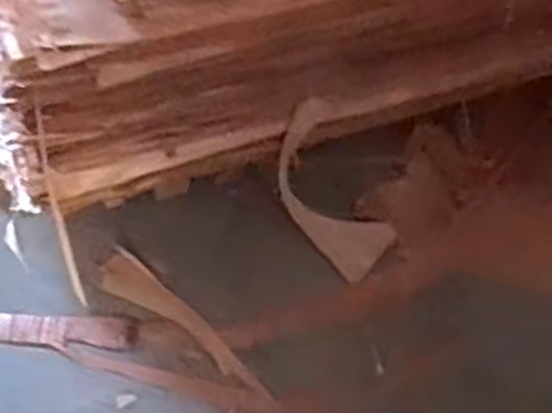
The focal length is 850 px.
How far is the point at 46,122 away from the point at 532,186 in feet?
2.942

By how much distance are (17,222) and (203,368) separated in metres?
0.372

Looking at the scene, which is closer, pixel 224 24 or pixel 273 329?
pixel 224 24

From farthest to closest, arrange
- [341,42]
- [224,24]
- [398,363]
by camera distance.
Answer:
1. [398,363]
2. [341,42]
3. [224,24]

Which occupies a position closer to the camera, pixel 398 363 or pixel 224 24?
pixel 224 24

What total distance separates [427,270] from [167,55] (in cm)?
55.6

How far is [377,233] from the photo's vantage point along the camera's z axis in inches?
53.66

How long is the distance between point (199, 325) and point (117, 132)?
0.350 meters

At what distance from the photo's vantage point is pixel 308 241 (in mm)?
1363

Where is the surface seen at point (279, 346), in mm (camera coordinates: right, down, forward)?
(6, 214, 1292)

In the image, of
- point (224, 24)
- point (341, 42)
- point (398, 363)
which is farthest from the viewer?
point (398, 363)

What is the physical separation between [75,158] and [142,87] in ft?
0.483

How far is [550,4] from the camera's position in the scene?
120.0 centimetres

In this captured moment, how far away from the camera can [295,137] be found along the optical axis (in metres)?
1.286

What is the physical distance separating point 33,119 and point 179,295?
0.399 meters

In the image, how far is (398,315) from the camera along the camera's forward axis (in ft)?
4.272

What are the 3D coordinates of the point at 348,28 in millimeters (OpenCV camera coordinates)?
(93, -231, 1130)

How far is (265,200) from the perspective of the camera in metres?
1.391

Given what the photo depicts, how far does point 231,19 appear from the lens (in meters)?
1.023

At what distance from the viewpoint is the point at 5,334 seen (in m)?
1.256

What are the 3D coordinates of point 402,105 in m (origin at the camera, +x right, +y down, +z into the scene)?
(0.187, -0.149, 1.299)

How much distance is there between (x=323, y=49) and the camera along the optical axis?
1.143 meters

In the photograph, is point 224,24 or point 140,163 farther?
point 140,163
